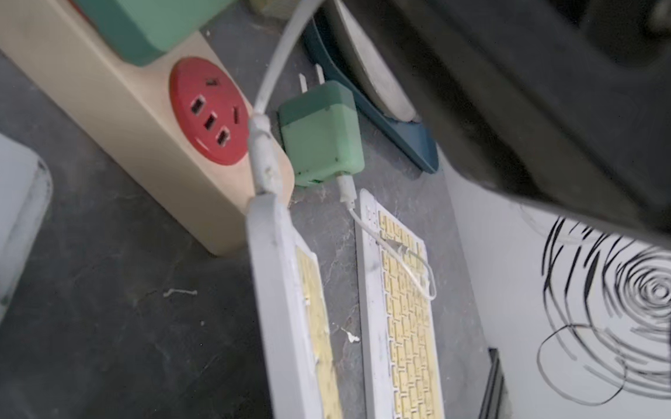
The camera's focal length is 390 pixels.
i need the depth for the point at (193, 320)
5.7 inches

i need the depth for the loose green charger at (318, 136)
8.7 inches

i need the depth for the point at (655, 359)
22.4 inches

